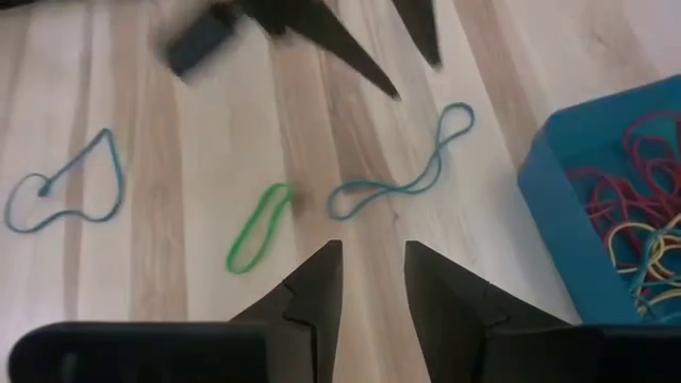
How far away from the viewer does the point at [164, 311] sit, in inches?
approx. 10.2 inches

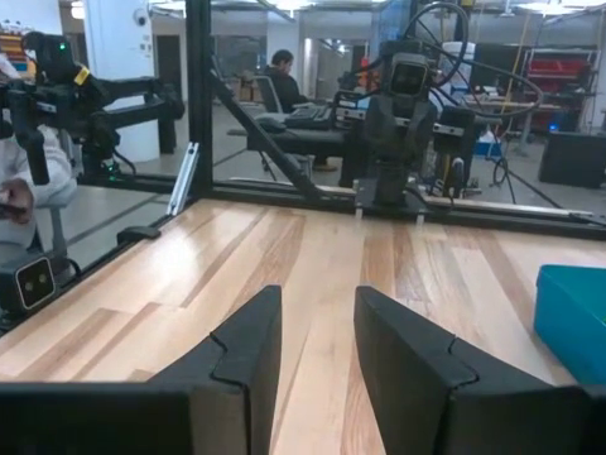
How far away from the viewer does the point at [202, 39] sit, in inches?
approx. 27.3 inches

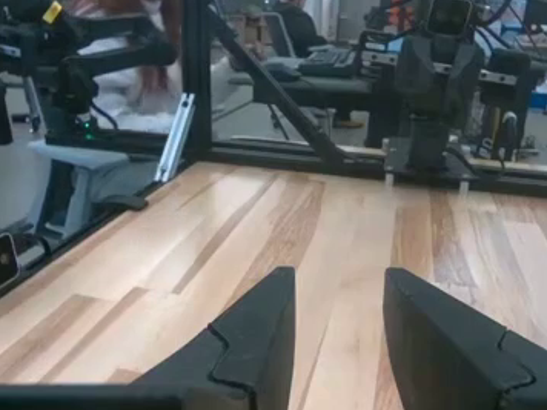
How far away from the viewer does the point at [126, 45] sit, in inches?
approx. 29.9 inches

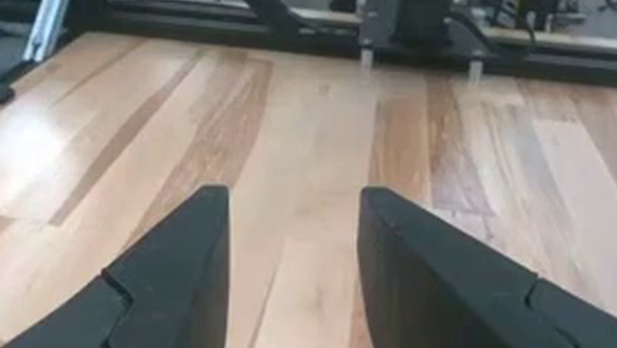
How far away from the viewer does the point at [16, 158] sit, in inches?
approx. 19.7 inches

